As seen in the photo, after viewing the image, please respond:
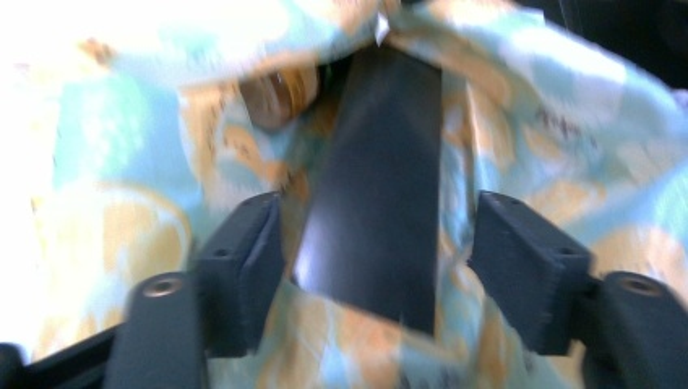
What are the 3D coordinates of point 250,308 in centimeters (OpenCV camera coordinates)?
(-2.0, 2.4, 7.4)

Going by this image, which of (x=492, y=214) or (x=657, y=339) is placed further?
(x=492, y=214)

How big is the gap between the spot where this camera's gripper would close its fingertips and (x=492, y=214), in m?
0.037

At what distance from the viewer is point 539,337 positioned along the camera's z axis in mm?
71

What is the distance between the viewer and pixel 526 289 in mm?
74

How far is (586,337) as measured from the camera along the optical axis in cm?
6.6

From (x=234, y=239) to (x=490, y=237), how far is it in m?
0.063

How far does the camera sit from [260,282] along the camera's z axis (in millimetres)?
79

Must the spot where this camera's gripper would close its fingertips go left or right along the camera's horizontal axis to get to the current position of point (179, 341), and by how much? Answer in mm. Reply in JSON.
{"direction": "left", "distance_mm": 35}

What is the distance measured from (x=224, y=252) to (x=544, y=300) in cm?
6.4

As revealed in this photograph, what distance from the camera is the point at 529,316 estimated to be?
0.074m

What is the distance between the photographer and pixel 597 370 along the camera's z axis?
0.063m

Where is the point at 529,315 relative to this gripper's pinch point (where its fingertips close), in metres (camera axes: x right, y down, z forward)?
(0.030, 0.018, -0.040)

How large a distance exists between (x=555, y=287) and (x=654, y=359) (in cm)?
1.9

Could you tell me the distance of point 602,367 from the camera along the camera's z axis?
63 mm

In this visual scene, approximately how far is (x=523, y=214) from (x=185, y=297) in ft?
0.250

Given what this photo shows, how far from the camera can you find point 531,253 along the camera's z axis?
0.237ft

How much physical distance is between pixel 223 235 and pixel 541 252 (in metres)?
0.066

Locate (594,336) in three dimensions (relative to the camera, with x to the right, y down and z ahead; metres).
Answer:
(0.045, 0.026, 0.063)

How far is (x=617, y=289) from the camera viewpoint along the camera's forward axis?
0.198ft

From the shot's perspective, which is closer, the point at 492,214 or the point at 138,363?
the point at 138,363

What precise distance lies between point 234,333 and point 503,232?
0.065 meters

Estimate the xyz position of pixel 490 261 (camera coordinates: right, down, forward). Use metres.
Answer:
(0.038, 0.017, 0.090)
